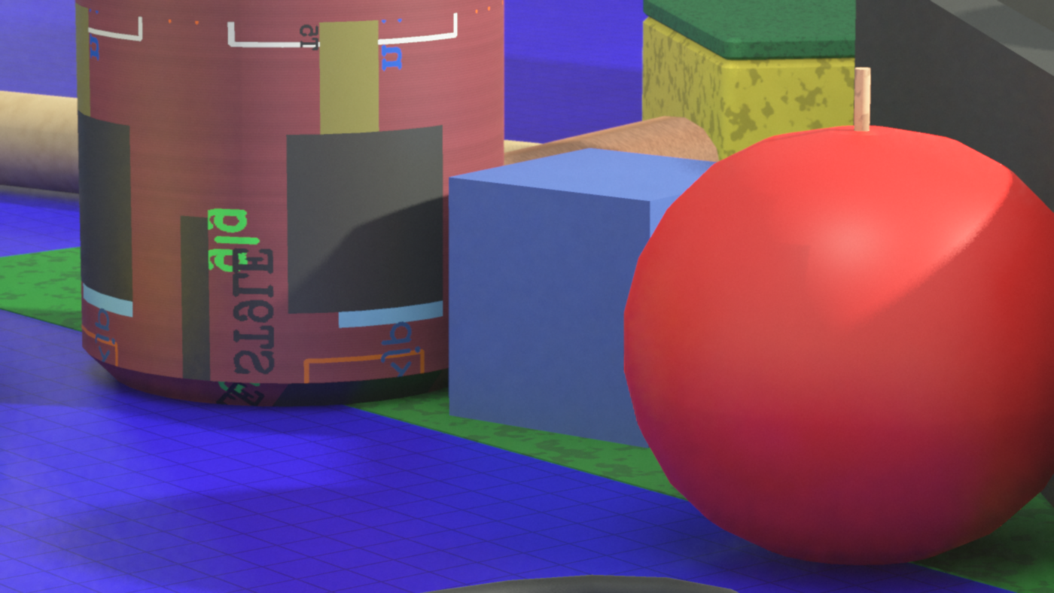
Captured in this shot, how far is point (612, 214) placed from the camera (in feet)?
2.276

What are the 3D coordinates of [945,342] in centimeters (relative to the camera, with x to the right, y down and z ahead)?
(6.5, 0.7, 57.8)

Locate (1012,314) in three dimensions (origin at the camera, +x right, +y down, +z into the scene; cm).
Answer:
(7.6, 0.3, 58.4)

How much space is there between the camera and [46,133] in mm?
970

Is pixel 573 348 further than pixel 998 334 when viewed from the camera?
Yes

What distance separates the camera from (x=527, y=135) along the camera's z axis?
1.094 meters

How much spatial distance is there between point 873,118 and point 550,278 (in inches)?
6.15

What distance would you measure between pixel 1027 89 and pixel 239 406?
0.558ft

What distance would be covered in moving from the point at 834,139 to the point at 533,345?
123 mm

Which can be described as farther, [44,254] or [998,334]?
[44,254]

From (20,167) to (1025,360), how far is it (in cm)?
44.7

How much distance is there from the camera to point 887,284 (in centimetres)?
57.8

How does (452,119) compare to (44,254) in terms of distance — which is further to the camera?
(44,254)

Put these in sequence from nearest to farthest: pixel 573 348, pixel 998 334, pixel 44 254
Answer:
pixel 998 334
pixel 573 348
pixel 44 254

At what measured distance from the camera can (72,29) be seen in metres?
1.349

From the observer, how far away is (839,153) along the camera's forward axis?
1.955 feet

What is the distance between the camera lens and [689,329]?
23.23 inches

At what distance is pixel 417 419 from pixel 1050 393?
0.167 metres

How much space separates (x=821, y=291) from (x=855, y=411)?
19 mm

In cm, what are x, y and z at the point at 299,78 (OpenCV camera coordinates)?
(-4.4, -4.2, 71.4)

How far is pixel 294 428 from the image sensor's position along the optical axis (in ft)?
2.344

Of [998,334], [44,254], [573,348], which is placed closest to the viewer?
[998,334]

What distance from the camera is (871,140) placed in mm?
601
